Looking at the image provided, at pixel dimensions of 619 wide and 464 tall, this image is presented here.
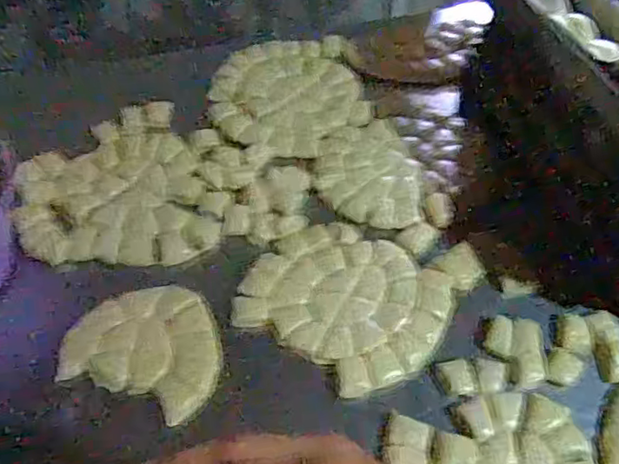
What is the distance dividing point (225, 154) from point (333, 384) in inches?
13.62

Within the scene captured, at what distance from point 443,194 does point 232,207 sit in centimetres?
26.5

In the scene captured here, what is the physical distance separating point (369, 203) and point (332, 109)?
171mm

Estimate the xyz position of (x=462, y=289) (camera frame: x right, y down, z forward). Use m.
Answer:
(0.175, 0.066, 0.673)

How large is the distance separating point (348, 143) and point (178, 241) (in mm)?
259

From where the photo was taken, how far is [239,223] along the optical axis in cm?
72.9

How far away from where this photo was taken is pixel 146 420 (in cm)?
58.7

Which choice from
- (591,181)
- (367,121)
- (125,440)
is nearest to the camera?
(125,440)

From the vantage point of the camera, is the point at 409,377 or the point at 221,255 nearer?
the point at 409,377

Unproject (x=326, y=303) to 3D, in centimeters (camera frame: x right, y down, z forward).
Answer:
(1.9, 8.0, 66.6)

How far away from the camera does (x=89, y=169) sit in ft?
2.559

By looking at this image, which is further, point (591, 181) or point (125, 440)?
point (591, 181)

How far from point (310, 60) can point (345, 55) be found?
55 mm

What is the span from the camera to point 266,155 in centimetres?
79.5

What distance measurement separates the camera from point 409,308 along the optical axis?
65.9 centimetres

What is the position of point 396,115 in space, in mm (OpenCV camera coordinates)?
(125, -167, 843)

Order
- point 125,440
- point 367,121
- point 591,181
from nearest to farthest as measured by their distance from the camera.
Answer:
point 125,440, point 591,181, point 367,121

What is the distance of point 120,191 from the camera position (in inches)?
29.98

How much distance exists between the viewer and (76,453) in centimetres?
55.6

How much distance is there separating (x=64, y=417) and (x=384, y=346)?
320 millimetres

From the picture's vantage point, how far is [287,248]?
0.710 m

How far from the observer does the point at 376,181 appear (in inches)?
30.23

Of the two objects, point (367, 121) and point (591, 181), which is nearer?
point (591, 181)
